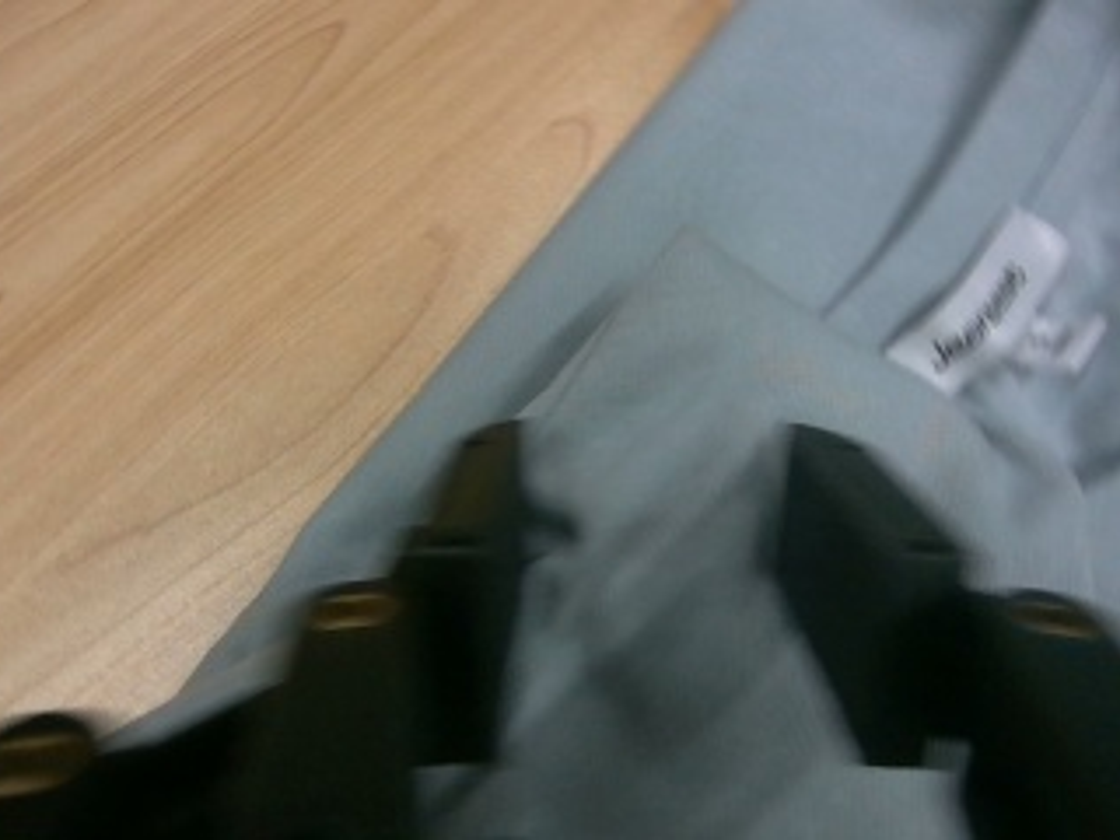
**Question:** Where the grey cloth at (792, 211) currently is, that's where the label at (967, 337) should go; what's the move in the camera's left/right, up/down and forward/back directions?
[A] left: 1.1 inches, up: 1.0 inches, forward: 0.5 inches
[B] right: 1.1 inches, down: 1.0 inches, forward: 0.5 inches
[C] left: 1.1 inches, down: 1.0 inches, forward: 0.5 inches
[D] right: 1.1 inches, up: 1.0 inches, forward: 0.5 inches
**Answer:** [A]

**Question:** Would the label be too wide for fingers opened to 1.3 inches?
[A] No
[B] Yes
**Answer:** [A]

